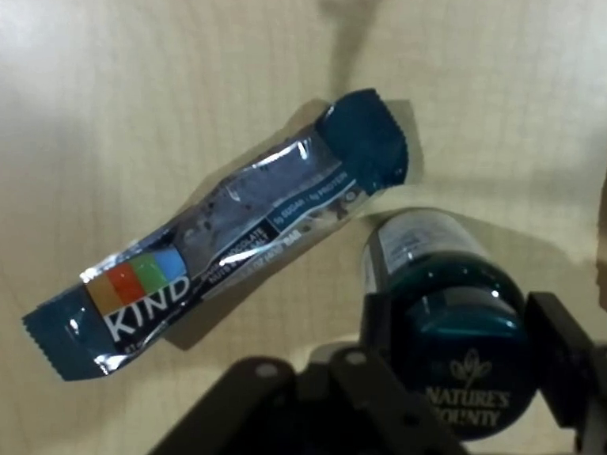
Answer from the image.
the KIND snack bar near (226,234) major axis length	6.1 inches
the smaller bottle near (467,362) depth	5.9 inches
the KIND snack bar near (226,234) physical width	1.4 inches
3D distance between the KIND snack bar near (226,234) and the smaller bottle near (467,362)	4.5 inches
